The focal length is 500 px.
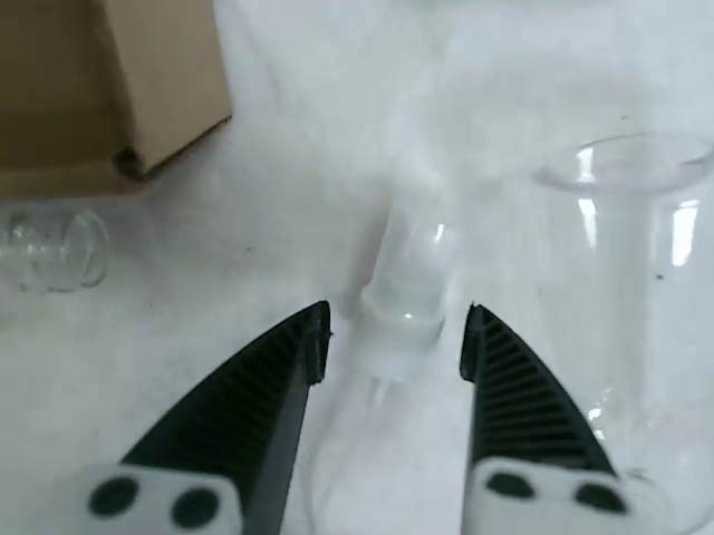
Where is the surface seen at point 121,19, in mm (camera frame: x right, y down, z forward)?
(-37, -37, 76)

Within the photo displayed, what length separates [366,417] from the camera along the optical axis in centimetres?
15.5

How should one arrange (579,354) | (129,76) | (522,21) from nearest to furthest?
(129,76) → (522,21) → (579,354)

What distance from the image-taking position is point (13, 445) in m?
0.172

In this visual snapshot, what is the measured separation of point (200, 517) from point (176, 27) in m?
0.086

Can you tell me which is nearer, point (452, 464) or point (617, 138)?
point (617, 138)

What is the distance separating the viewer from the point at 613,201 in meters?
0.125

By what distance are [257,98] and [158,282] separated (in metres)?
0.059

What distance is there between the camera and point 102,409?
0.162 metres

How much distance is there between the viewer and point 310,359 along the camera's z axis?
0.403 feet

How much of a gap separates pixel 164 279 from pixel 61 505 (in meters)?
0.079

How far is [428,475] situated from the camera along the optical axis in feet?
0.535

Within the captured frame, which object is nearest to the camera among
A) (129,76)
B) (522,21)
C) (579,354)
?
(129,76)

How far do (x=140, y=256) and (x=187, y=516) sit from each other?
87 millimetres

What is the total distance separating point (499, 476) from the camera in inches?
3.06

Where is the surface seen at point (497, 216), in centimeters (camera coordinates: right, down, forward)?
(3.3, -1.3, 12.8)

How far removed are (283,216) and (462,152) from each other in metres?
0.048

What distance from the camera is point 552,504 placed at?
0.073 meters

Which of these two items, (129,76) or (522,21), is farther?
(522,21)

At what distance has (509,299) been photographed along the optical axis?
137 millimetres

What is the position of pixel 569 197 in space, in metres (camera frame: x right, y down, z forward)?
(0.050, -0.017, 0.125)

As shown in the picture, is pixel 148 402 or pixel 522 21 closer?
pixel 522 21
